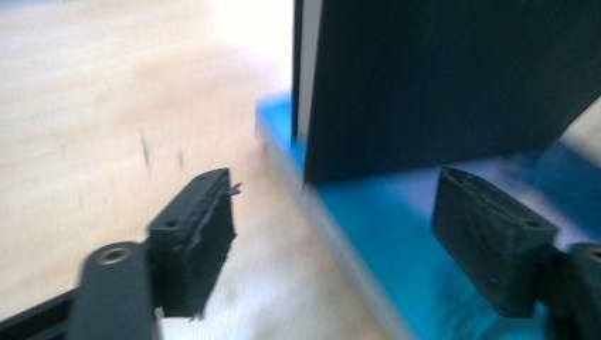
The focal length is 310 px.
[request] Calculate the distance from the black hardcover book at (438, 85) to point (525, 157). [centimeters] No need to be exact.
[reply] Approx. 11 centimeters
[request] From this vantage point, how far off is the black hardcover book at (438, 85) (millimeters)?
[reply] Approx. 134 millimeters
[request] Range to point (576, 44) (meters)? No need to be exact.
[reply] Approx. 0.14 meters
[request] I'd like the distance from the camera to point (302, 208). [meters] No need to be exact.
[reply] Approx. 0.18 meters
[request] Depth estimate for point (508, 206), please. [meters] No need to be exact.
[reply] Approx. 0.07 meters
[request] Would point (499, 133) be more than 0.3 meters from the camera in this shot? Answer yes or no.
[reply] No
